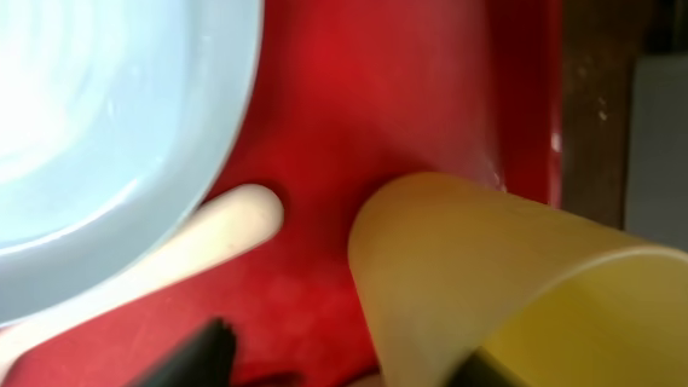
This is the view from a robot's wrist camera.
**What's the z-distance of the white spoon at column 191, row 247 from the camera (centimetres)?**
13.1 cm or so.

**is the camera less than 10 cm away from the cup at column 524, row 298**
Yes

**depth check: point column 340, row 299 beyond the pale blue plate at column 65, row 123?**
Yes

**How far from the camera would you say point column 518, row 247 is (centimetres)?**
The depth is 8.8 cm.

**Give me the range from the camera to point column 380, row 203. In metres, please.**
Around 0.142 m.

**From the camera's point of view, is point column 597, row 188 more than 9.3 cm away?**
Yes

